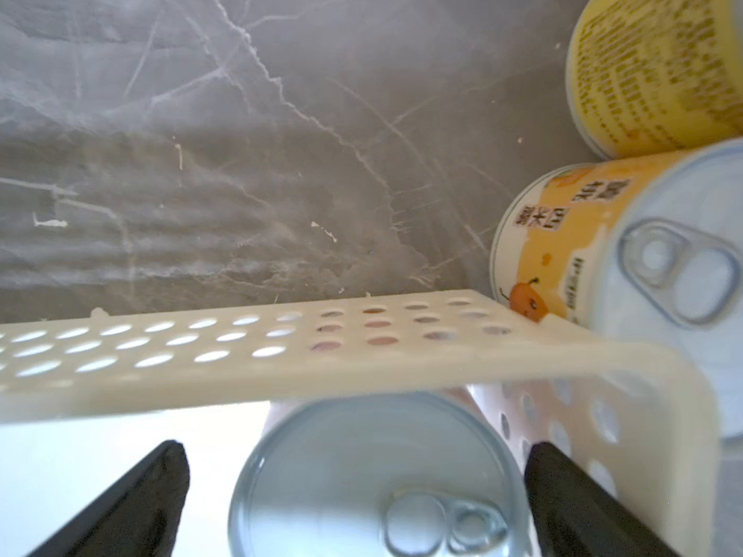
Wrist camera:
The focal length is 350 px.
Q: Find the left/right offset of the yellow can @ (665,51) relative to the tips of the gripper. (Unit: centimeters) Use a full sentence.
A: The side offset from the fingertips to the yellow can @ (665,51) works out to 8.4 centimeters to the right.
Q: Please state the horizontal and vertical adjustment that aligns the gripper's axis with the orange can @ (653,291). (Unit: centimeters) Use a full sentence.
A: The sideways and vertical offset from the gripper's axis to the orange can @ (653,291) is 7.3 centimeters to the right and 4.3 centimeters up.
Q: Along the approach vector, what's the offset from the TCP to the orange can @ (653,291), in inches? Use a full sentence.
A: To be level with the orange can @ (653,291), the gripper must still advance 0.5 inches.
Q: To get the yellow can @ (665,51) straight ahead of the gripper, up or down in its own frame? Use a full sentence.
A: For pointing at the yellow can @ (665,51), the required vertical shift in the gripper's frame is up.
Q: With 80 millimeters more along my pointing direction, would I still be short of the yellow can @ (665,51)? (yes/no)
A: no
